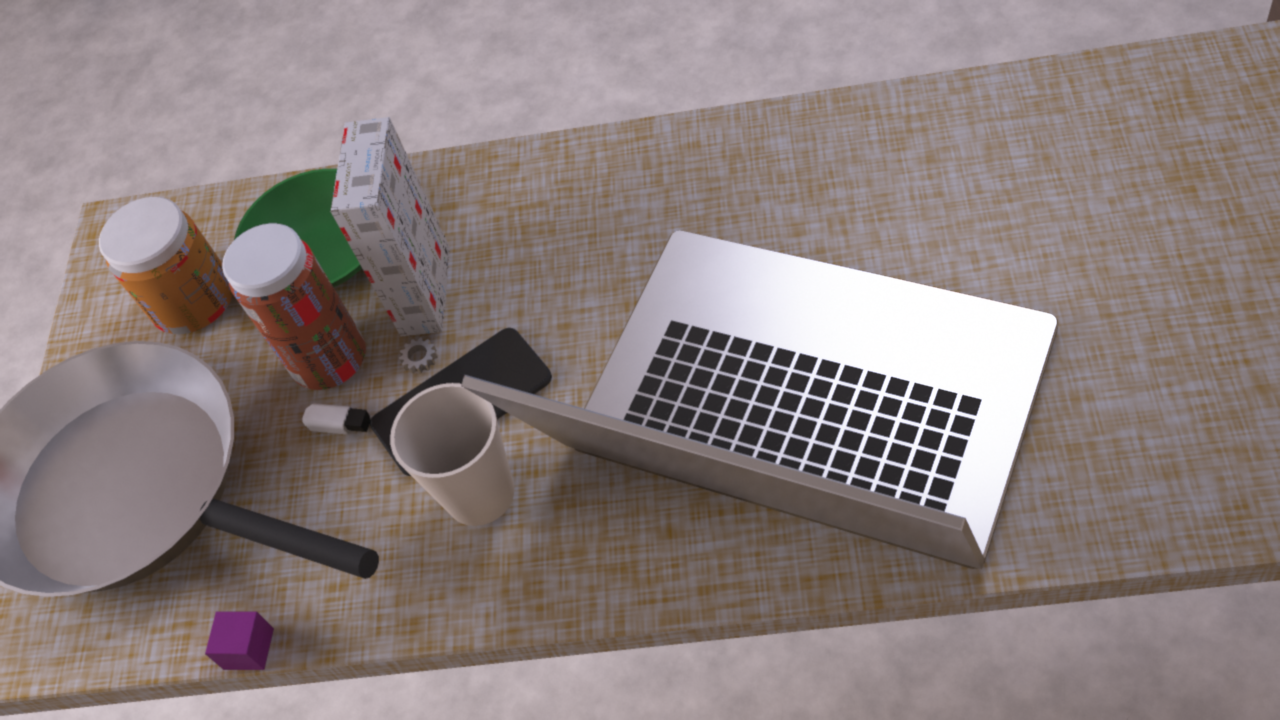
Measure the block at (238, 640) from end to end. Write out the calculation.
True size ≈ 4.5 cm
Opposite edges: (208, 640), (270, 640)
Size in the image = 270 − 208 = 62 px
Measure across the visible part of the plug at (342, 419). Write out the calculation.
True size ≈ 5.8 cm
Opposite edges: (303, 416), (369, 422)
Size in the image = √((369 − 303)² + (422 − 416)²) = 66 px
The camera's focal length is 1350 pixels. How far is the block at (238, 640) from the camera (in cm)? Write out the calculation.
Depth = focal length × true size ÷ size in the image = 1350 × 4.5 ÷ 62 = 98.0 cm
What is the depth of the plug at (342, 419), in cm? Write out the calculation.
Depth = focal length × true size ÷ size in the image = 1350 × 5.8 ÷ 66 = 118.6 cm
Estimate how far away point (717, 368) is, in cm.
110.0
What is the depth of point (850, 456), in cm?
103.4
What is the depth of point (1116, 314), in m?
1.078
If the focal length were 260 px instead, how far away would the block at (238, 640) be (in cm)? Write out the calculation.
Depth = focal length × true size ÷ size in the image = 260 × 4.5 ÷ 62 = 18.9 cm
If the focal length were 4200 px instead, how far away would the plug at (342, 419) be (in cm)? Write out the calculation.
Depth = focal length × true size ÷ size in the image = 4200 × 5.8 ÷ 66 = 369.1 cm
